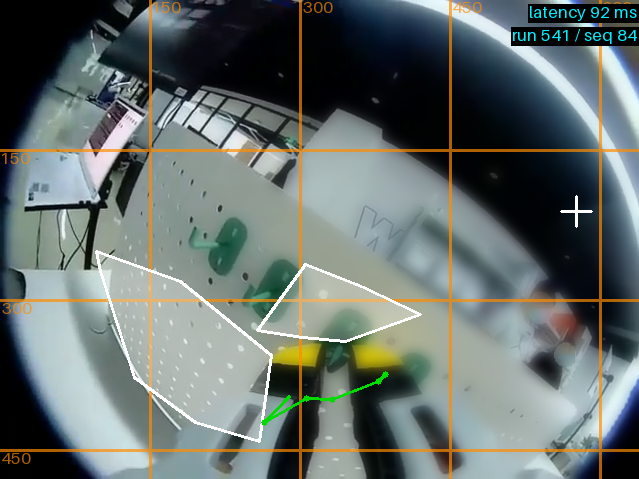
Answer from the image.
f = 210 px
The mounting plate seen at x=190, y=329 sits 15 cm from the camera.
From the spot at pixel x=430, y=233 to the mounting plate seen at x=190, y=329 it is 262 cm.
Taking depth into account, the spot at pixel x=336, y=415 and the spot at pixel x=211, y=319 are 12 cm apart.
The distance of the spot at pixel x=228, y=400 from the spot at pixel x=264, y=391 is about 14 cm.
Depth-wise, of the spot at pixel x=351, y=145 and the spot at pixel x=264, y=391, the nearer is the spot at pixel x=264, y=391.
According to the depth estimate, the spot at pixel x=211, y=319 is 14 cm from the camera.
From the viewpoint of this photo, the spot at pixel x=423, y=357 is 11 cm away.
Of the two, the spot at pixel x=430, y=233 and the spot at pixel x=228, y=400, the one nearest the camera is the spot at pixel x=228, y=400.
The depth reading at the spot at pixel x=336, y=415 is 12 cm.
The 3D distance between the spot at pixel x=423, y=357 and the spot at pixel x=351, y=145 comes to 283 cm.
